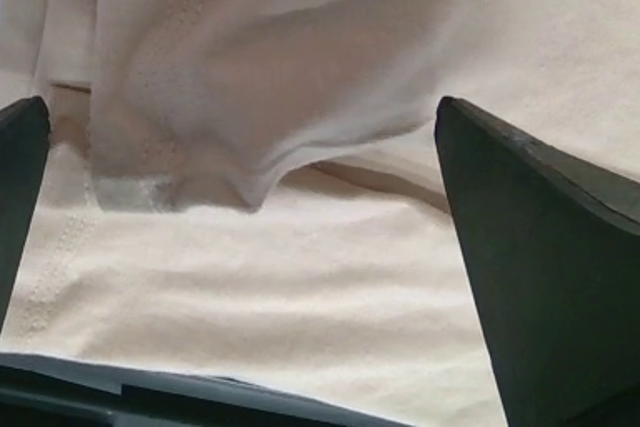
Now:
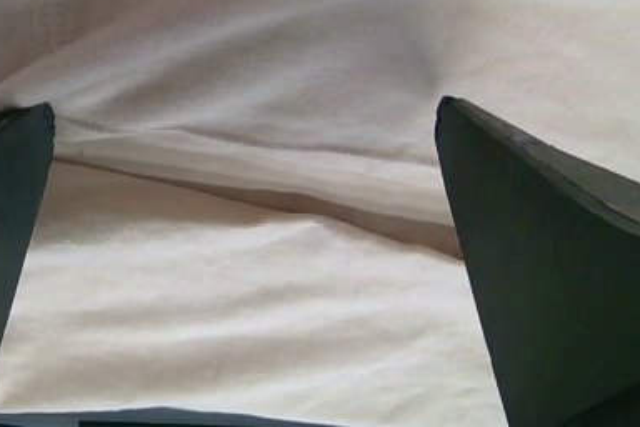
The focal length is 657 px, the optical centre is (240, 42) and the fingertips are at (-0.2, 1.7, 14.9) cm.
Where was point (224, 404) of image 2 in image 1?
[290, 383]
